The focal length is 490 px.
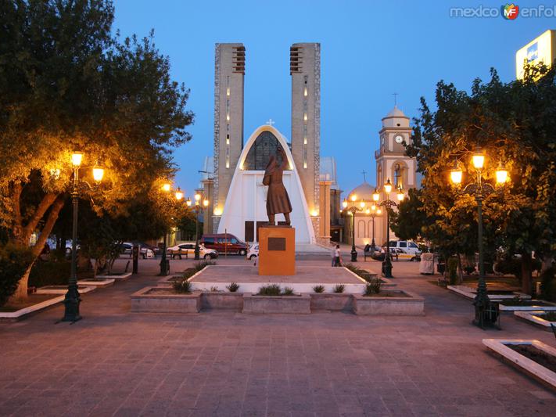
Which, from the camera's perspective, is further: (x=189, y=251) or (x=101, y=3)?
(x=189, y=251)

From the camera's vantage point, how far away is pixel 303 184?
62.5 metres

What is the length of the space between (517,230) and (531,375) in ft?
26.7

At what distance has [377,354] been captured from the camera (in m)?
8.81

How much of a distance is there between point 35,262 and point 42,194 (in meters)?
2.73

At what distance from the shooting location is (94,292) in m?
17.5

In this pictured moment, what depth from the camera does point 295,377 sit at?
737cm

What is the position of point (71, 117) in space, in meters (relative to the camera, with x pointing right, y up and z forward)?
(-5.85, 2.57, 13.89)

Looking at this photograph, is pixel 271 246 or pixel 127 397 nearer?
pixel 127 397

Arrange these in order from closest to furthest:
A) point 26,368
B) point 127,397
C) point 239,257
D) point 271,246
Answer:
point 127,397 < point 26,368 < point 271,246 < point 239,257

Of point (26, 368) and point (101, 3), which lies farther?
point (101, 3)

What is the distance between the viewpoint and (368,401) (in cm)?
640

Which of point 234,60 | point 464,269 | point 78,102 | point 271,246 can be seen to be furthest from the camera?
point 234,60

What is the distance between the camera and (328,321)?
39.5ft

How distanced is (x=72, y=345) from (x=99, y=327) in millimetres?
1778

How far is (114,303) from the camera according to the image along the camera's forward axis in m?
14.9

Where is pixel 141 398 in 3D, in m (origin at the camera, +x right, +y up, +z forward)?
(-1.77, -2.46, 6.37)

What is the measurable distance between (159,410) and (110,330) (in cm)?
520

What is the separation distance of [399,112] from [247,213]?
23671mm

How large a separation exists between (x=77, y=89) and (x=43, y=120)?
4.12 feet

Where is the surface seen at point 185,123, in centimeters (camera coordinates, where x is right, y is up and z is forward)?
(-313, 289, 1668)

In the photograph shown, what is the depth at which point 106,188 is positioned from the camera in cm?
1524

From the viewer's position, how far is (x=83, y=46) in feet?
47.0
